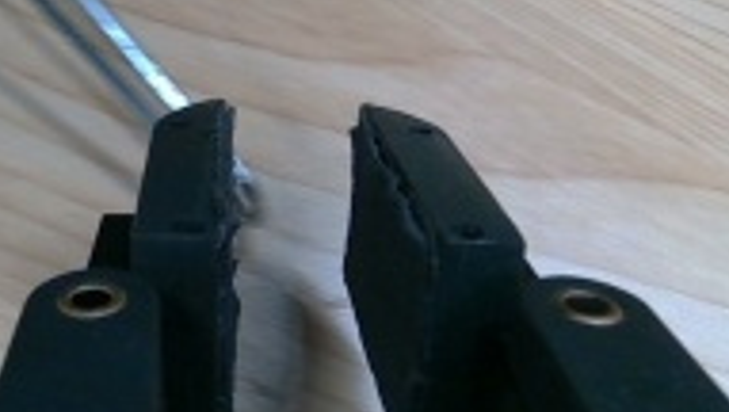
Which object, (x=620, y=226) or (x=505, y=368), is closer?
(x=505, y=368)

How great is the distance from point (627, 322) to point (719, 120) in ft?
0.292

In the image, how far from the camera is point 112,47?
0.445ft

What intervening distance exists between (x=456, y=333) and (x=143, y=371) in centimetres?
3.0

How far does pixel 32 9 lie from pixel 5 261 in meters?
0.048

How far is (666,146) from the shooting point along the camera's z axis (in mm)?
146

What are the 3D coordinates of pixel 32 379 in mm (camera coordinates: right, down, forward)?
(-25, 13, 59)

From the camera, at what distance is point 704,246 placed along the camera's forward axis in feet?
0.453

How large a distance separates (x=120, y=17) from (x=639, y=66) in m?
0.091

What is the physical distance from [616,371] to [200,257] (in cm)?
3.5

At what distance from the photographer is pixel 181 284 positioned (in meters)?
0.074

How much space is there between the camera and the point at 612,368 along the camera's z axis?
6.8cm

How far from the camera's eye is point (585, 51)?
153 mm

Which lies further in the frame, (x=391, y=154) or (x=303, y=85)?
(x=303, y=85)

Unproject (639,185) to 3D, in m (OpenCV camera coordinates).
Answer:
(0.043, -0.004, 0.141)

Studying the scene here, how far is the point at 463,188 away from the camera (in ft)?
0.276

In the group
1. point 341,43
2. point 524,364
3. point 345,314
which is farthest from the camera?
point 341,43

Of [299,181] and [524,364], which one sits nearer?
[524,364]

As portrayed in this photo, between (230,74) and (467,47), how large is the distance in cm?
4.2

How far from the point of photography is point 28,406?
0.057 metres

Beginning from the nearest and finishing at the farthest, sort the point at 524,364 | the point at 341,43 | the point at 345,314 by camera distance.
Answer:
the point at 524,364 → the point at 345,314 → the point at 341,43

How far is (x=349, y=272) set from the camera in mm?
120

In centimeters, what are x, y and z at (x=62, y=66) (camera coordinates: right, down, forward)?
(-5.0, -2.3, 13.2)
